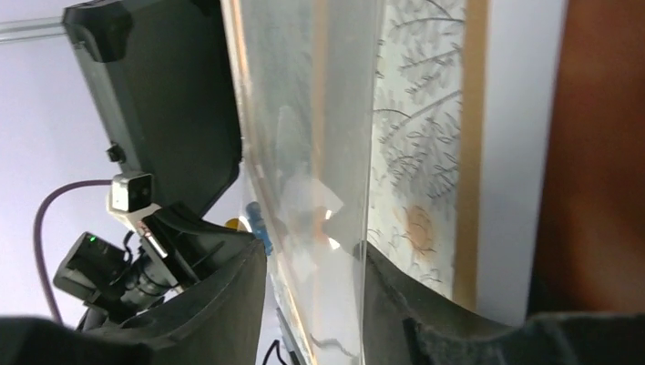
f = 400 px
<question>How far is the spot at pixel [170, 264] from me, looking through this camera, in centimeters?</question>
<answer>43.2 centimeters</answer>
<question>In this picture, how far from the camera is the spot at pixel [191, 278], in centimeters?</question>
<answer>43.7 centimeters</answer>
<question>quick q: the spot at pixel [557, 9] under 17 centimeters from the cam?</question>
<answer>Yes</answer>
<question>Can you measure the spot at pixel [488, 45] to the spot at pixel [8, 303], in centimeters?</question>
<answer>106.0 centimeters</answer>
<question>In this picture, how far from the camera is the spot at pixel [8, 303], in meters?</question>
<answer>0.814 meters</answer>
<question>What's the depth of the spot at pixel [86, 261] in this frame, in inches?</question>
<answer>17.4 inches</answer>
